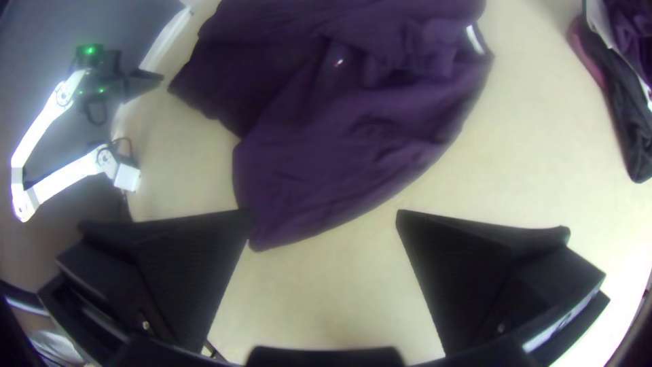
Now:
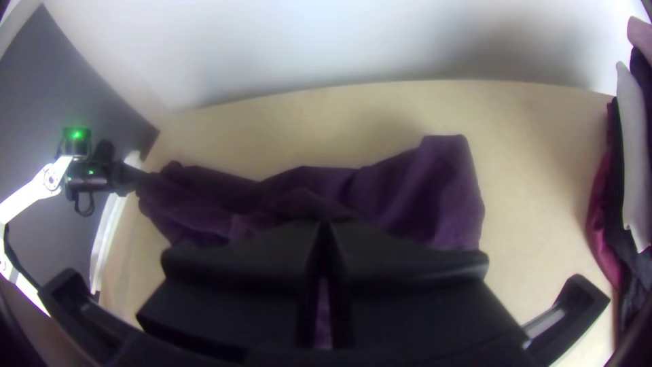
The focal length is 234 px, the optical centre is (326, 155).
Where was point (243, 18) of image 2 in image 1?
out of view
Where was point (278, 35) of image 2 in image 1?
out of view
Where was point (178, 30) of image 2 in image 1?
out of view
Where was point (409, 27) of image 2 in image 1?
out of view
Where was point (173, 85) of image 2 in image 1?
out of view
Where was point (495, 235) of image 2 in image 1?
[498, 12]
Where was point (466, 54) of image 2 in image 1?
out of view
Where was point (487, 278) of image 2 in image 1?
[497, 28]
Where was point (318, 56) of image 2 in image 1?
out of view
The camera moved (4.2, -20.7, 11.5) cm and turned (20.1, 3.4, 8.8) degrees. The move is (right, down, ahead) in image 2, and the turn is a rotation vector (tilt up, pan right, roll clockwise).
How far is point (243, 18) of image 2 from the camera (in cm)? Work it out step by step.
Same point in image 1: out of view, so can't triangulate
Depth ≈ 39.7 cm
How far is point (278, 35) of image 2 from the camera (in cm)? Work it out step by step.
Same point in image 1: out of view, so can't triangulate
Depth ≈ 42.2 cm
